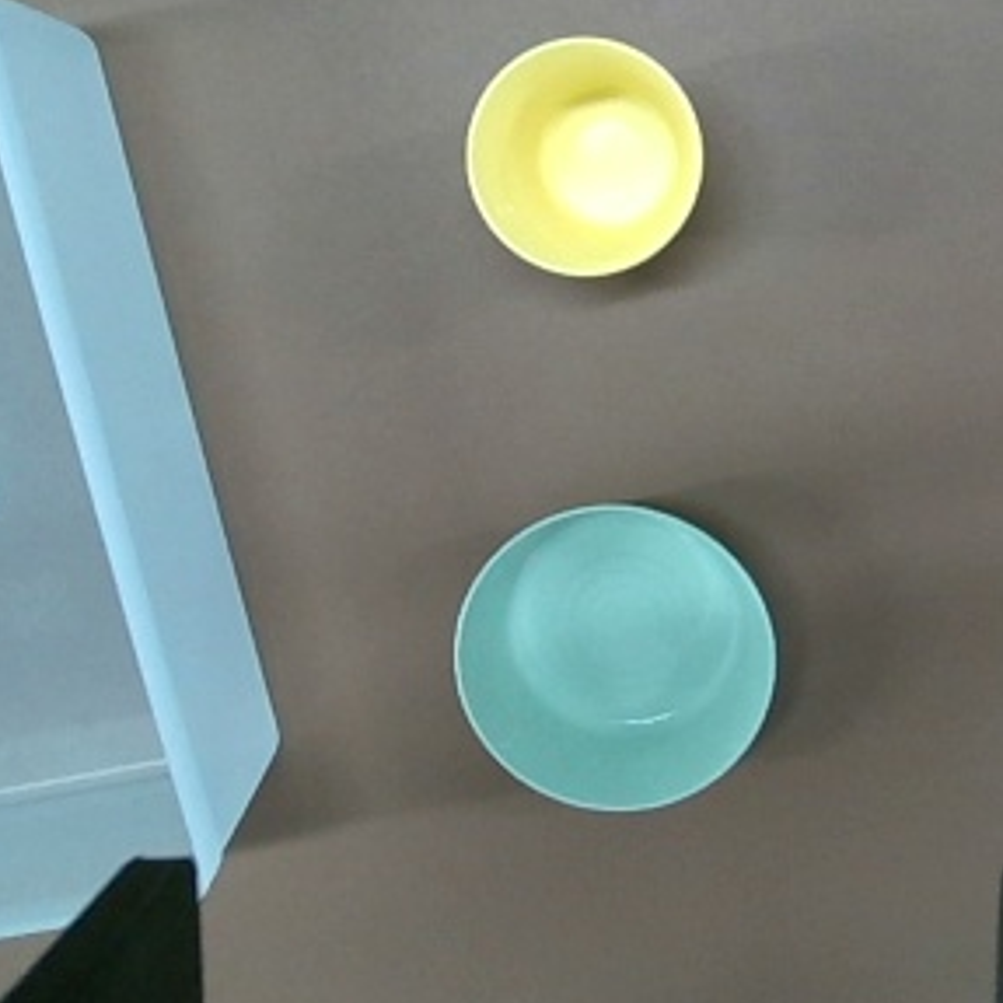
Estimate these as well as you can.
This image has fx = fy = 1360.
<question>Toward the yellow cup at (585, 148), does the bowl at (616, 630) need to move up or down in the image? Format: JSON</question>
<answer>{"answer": "up"}</answer>
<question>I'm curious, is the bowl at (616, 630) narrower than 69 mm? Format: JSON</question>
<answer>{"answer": false}</answer>
